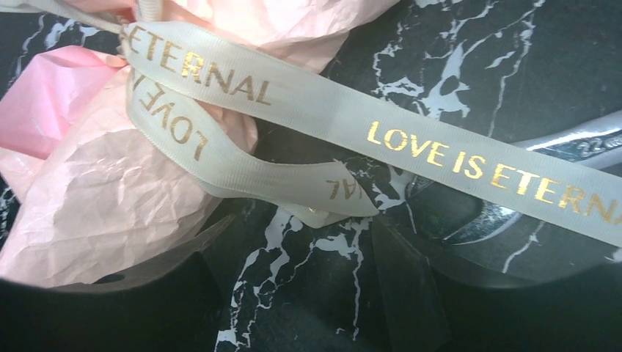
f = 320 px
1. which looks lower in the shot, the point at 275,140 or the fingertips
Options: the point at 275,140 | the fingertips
the fingertips
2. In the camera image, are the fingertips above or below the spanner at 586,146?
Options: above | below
below
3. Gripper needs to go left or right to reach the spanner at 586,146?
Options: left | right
right
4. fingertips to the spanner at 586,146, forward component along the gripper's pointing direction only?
0.8 centimeters
